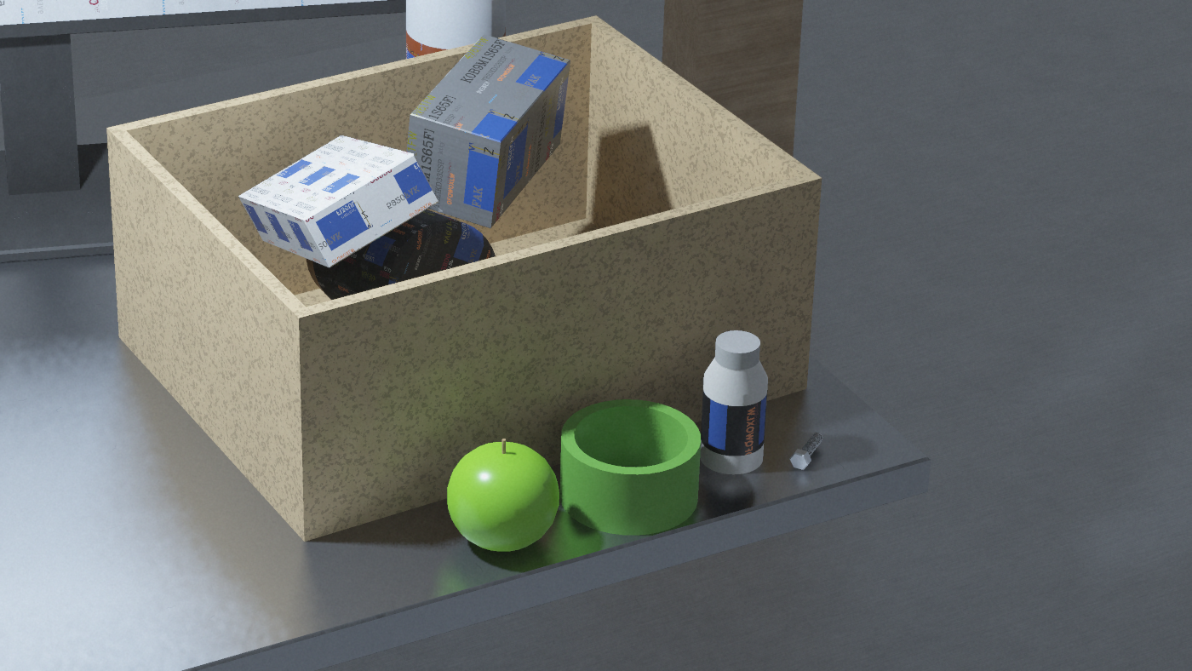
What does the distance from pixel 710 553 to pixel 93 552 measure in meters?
0.410

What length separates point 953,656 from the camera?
3266 mm

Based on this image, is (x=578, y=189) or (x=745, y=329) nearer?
(x=745, y=329)

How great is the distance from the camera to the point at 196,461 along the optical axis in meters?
2.129

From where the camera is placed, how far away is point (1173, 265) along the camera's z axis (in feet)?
13.149

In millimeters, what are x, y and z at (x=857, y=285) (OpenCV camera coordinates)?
(330, -63, 3940)

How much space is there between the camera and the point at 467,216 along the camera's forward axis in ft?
7.161

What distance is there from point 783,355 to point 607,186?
10.25 inches

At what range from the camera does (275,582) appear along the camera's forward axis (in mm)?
2010

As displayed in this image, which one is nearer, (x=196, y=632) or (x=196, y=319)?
(x=196, y=632)

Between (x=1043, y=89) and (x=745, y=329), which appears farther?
(x=1043, y=89)

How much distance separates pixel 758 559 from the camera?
341.0 centimetres

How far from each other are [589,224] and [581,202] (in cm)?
1.8

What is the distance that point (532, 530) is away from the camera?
79.45 inches

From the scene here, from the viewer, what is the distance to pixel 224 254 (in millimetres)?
2047

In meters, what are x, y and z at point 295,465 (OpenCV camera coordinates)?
(-0.196, 0.084, 2.031)

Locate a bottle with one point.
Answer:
[734, 405]

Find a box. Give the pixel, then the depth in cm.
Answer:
[489,128], 215.2 cm

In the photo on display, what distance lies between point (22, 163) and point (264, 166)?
0.862 ft
